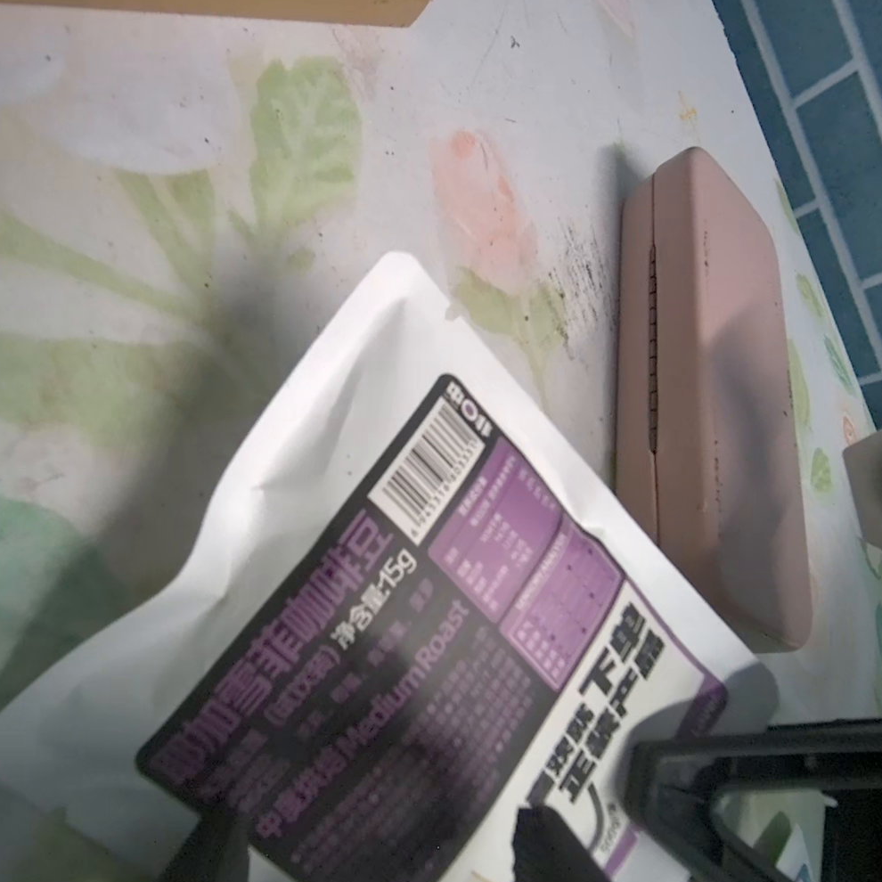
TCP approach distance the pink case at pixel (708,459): 90 mm.
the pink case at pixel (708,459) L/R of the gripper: Right.
